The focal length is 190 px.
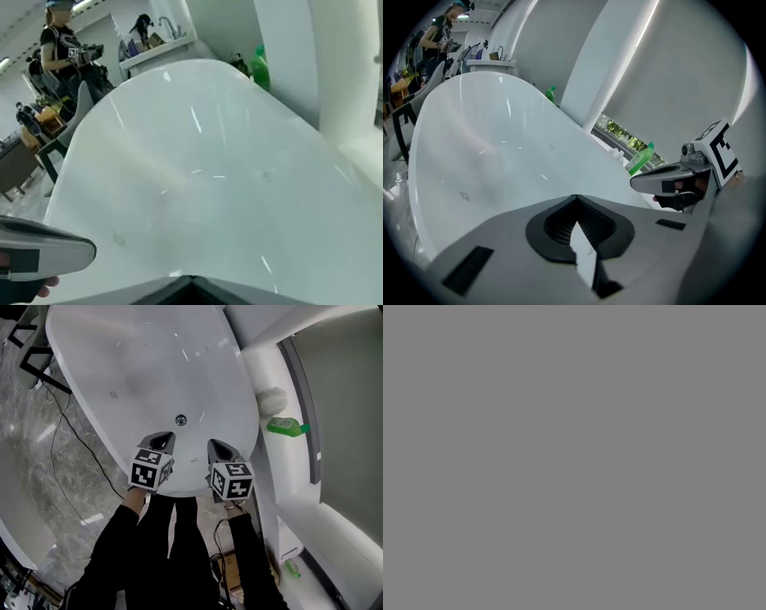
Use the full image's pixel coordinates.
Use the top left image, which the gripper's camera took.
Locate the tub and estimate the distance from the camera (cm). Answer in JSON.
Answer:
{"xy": [214, 171], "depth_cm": 89.0}

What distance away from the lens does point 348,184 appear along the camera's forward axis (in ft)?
0.696

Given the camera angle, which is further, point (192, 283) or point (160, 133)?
point (160, 133)

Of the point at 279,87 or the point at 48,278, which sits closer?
the point at 48,278

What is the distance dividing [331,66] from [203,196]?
69.5 cm

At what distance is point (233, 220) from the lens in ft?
2.244

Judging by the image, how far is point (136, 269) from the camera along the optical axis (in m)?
0.513

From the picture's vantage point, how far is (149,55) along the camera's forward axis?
1.138 meters

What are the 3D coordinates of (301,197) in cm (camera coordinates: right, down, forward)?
(23.2, 8.8, 35.3)

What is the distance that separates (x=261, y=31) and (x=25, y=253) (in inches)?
23.27

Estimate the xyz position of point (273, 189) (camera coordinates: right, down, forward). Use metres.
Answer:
(0.233, 0.098, 0.495)

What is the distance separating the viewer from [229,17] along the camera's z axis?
3.035ft

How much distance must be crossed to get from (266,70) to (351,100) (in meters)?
0.362

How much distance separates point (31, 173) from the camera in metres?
2.699

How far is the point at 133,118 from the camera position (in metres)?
0.920

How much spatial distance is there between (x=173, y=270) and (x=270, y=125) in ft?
1.860

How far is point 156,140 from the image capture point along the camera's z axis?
957 mm

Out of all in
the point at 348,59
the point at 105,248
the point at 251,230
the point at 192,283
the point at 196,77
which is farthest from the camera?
the point at 196,77
